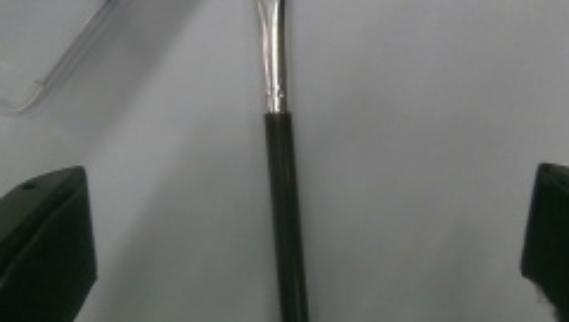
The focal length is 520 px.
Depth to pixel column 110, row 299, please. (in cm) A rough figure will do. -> Approx. 13 cm.
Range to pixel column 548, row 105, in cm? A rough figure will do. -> Approx. 15 cm.
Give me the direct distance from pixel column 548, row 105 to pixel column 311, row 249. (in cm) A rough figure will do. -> Approx. 8 cm.
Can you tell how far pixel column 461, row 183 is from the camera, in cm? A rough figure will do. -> Approx. 14 cm.
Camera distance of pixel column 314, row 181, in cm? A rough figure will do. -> Approx. 14 cm.
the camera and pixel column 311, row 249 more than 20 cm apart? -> Nope.
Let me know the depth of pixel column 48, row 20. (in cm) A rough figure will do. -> Approx. 13 cm.
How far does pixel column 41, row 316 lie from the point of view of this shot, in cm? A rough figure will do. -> Approx. 7 cm.
